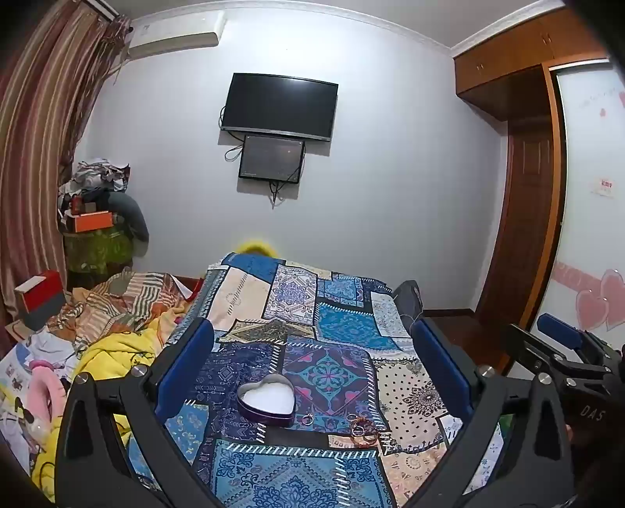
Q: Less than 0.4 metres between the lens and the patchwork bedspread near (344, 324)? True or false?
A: false
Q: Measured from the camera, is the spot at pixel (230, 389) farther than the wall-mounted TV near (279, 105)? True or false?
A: false
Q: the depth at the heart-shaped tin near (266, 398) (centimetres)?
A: 33.9 centimetres
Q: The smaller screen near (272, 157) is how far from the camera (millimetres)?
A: 1431 millimetres
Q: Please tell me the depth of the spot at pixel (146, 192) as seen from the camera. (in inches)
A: 56.0 inches
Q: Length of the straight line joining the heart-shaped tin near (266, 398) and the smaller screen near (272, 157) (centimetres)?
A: 139.2 centimetres
